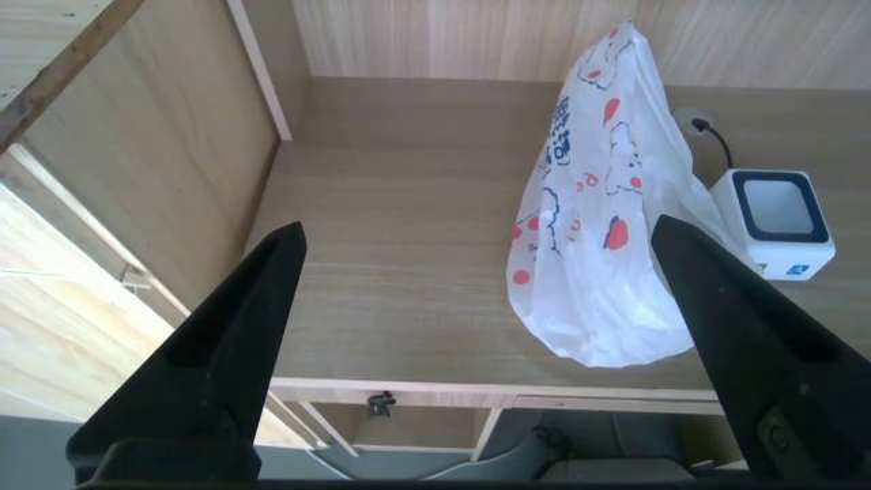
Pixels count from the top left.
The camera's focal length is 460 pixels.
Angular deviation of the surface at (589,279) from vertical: 12°
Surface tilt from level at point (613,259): 51°
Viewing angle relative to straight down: 35°
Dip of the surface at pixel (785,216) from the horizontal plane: 7°
